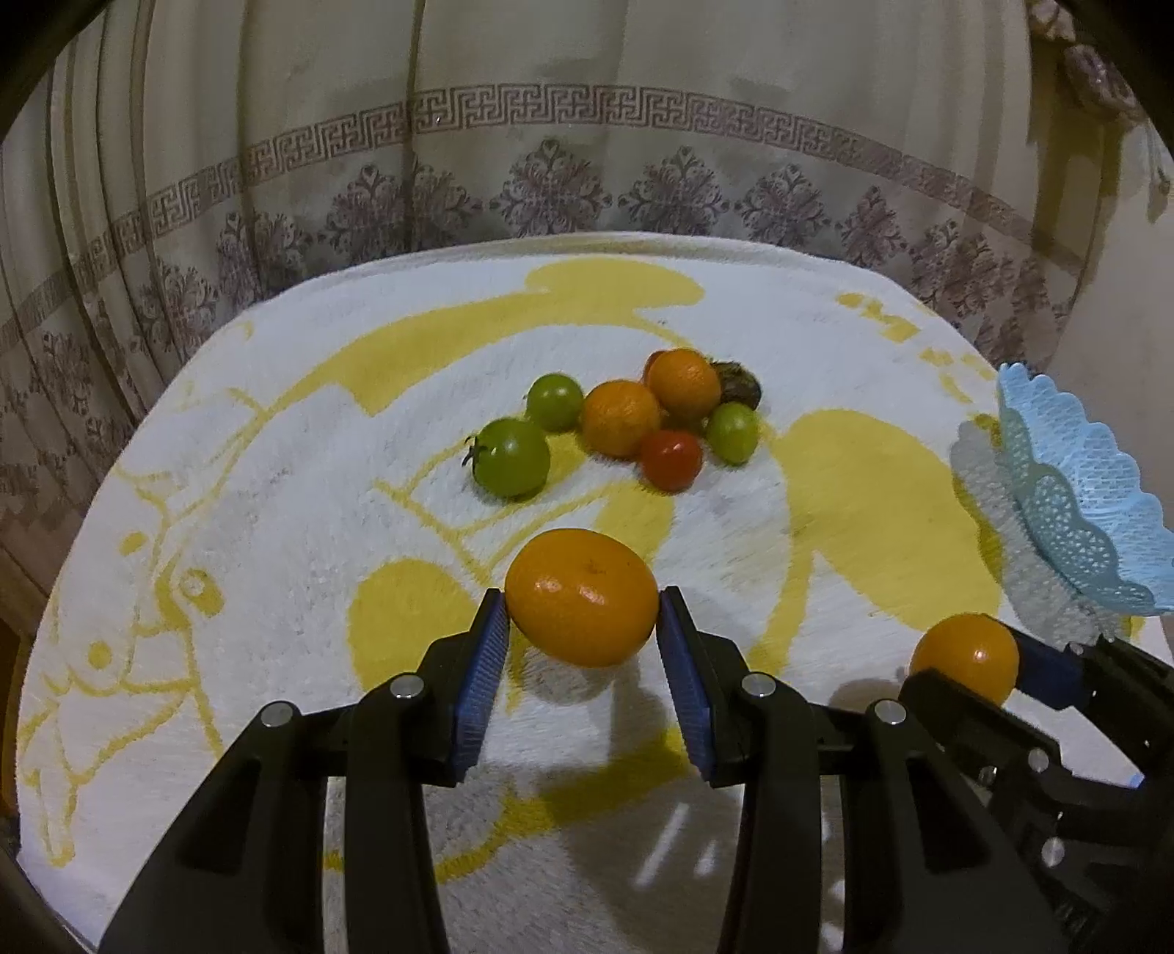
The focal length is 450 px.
breadth of the red tomato near (x=670, y=455) ... 2.8 cm
depth to the dark brown fruit near (x=739, y=385) ... 23.4 cm
viewer distance to the green tomato near (x=731, y=432) ... 21.0 cm
